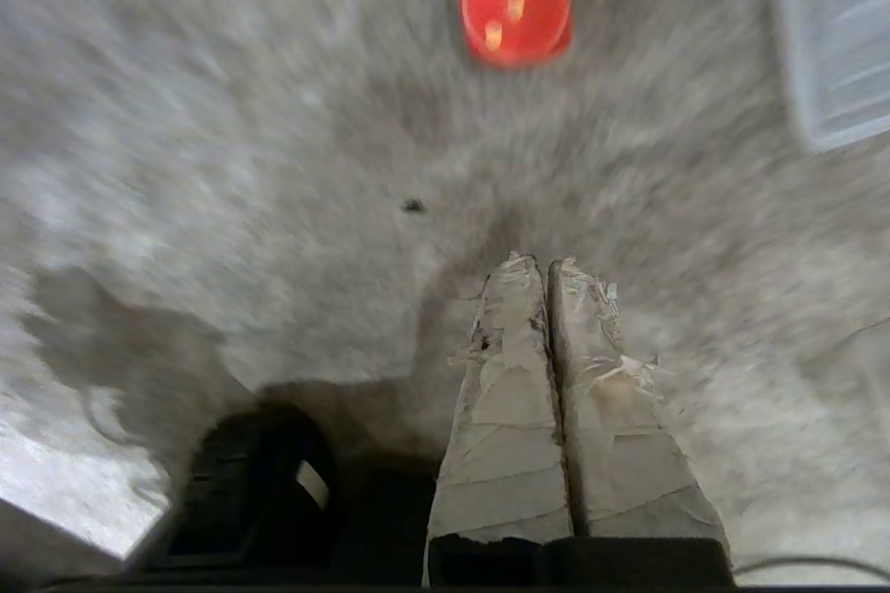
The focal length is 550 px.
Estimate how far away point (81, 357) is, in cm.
49.1
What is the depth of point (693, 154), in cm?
31.8
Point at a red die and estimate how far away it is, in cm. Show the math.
Pixel: (516, 26)
Opposite edges: (464, 34), (571, 34)
Size in the image = 571 - 464 = 107 px
Physical size ~ 4.8 cm
Depth = focal length * physical size / size in the image = 550 * 4.8 / 107 = 24.7 cm
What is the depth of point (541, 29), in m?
0.237
